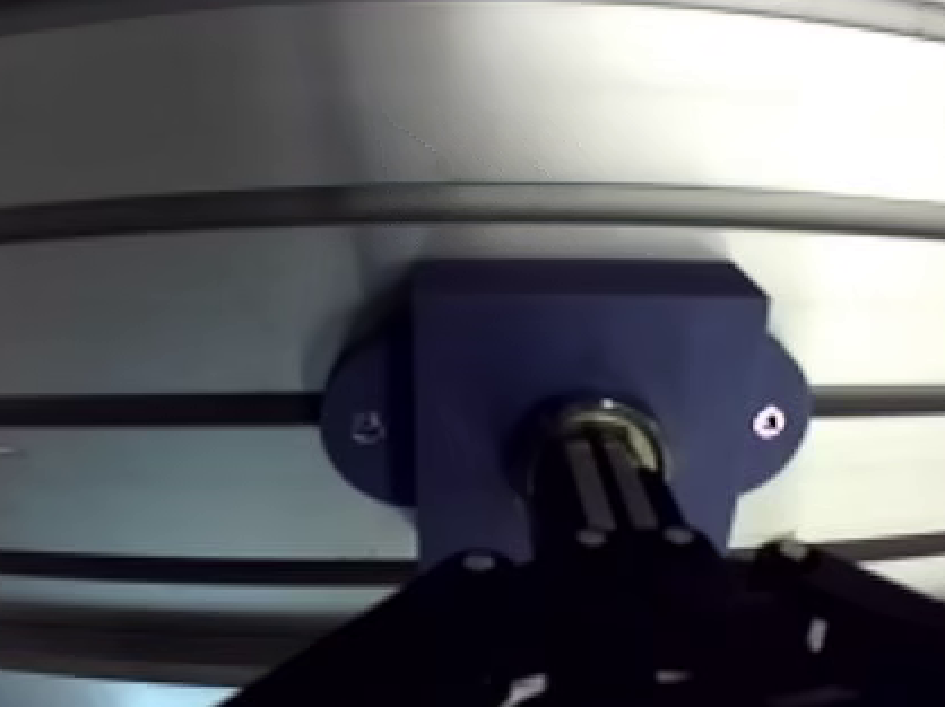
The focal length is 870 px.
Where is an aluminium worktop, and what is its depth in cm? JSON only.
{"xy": [55, 301], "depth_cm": 19.5}
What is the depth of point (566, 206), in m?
0.191
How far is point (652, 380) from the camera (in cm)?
18.0
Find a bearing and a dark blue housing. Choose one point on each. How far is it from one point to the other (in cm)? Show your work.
Bearing: at (607, 414), depth ≈ 17.8 cm
Dark blue housing: at (482, 355), depth ≈ 17.8 cm
Difference in the image plane ≈ 2.8 cm
Depth difference = 17.8 − 17.8 = 0.0 cm
Total distance = √(difference in the image plane² + depth difference²) = √(2.8² + 0.0²) = 2.8 cm
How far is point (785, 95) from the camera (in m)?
0.176
